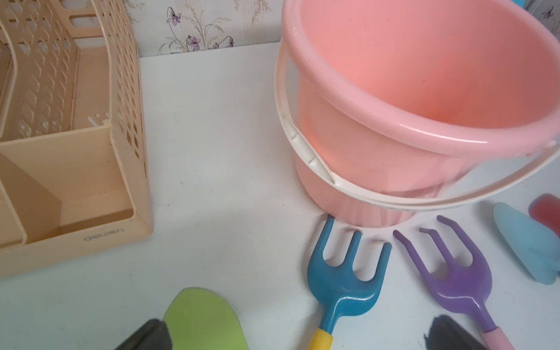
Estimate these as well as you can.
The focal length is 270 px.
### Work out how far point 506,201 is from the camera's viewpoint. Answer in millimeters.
335 mm

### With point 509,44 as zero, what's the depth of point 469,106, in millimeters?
43 mm

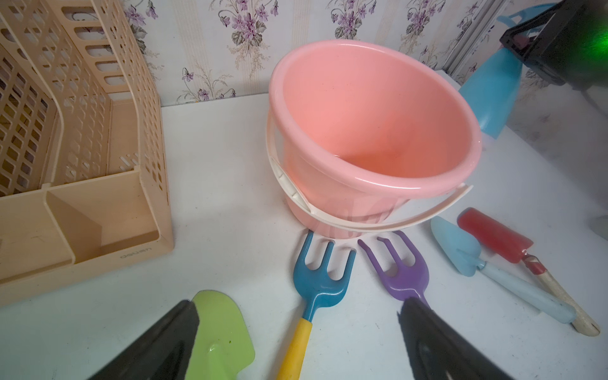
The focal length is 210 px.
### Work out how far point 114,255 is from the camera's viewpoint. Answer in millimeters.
234 mm

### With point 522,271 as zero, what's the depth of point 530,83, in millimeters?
226 mm

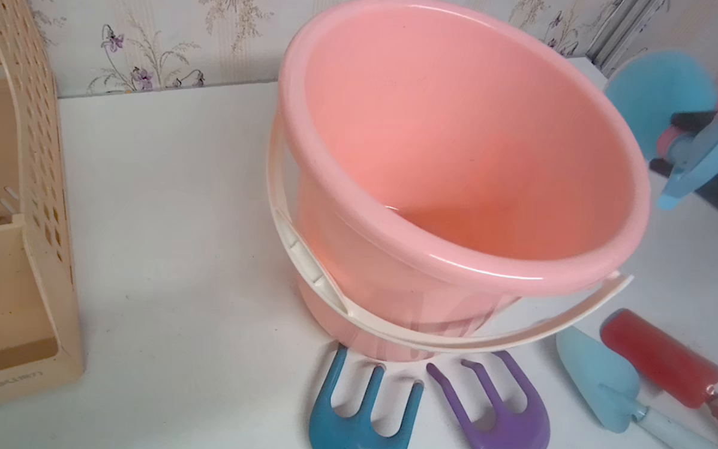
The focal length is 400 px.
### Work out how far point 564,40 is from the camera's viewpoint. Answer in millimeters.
748 mm

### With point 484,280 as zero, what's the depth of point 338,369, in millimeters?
128 mm

